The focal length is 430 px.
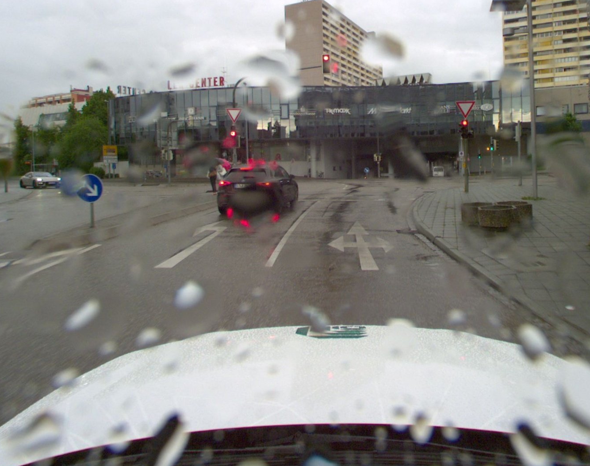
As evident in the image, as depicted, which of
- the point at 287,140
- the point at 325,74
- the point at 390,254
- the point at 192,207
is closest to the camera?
the point at 390,254

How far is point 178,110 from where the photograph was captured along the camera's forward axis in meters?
58.8

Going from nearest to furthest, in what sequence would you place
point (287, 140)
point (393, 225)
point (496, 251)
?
1. point (496, 251)
2. point (393, 225)
3. point (287, 140)

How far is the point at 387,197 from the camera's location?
53.8 feet

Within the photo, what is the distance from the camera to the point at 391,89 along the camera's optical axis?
56.1 meters

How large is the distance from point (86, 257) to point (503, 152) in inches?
2547

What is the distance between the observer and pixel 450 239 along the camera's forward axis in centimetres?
792

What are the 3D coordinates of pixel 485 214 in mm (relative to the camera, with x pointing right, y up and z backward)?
(3893, 367, -8475)

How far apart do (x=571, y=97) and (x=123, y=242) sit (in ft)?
212

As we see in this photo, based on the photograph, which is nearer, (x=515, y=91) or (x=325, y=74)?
(x=325, y=74)

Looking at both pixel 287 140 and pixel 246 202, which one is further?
pixel 287 140

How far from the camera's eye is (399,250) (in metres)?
7.33

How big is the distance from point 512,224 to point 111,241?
793 cm

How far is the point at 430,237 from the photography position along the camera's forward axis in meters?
8.54

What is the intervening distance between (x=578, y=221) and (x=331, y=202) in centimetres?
825

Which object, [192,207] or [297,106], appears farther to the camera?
[297,106]

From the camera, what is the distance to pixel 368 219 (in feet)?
35.7

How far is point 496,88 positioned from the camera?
5299 centimetres

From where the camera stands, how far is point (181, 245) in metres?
7.91

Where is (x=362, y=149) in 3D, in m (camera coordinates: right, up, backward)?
(11.82, 14.04, -71.50)

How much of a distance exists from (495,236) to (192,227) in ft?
21.0

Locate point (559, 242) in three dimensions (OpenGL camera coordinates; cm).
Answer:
(444, -16, -696)

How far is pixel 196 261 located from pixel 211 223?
3969 millimetres
